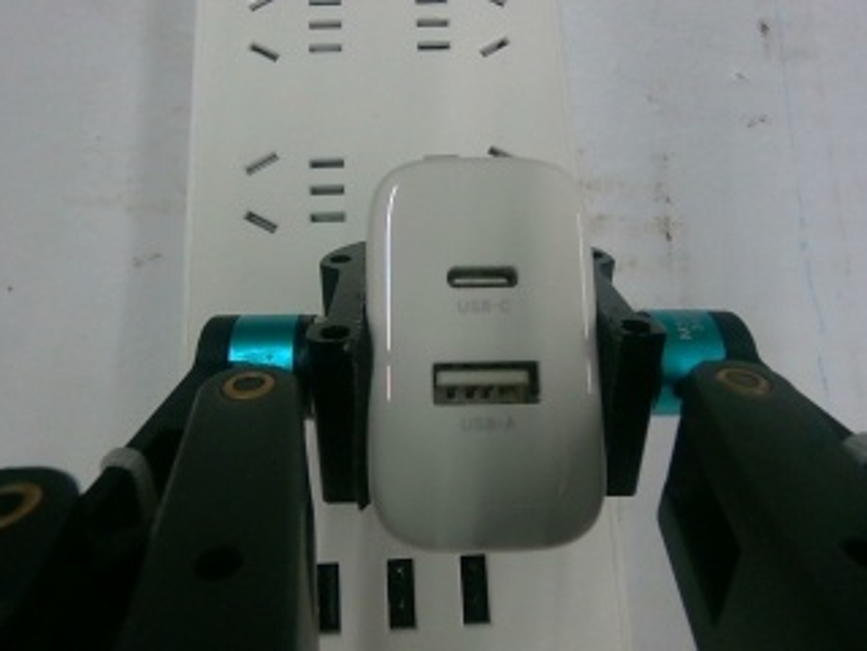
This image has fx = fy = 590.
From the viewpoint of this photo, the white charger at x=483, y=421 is 8.6 centimetres away.
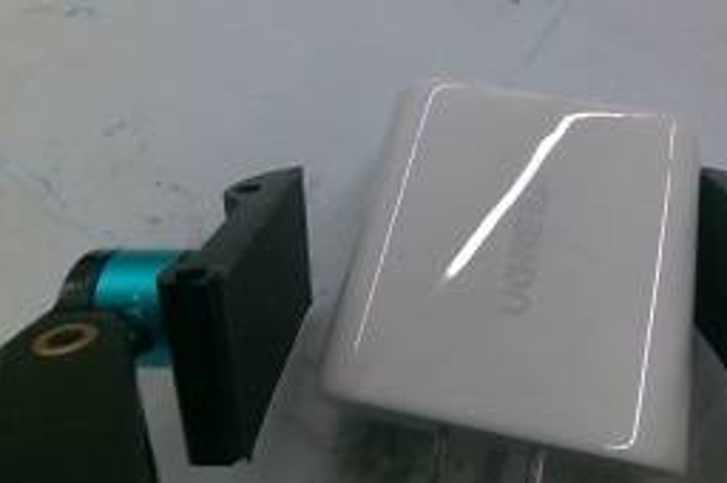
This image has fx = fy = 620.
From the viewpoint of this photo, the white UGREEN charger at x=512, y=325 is 7.6 centimetres away.
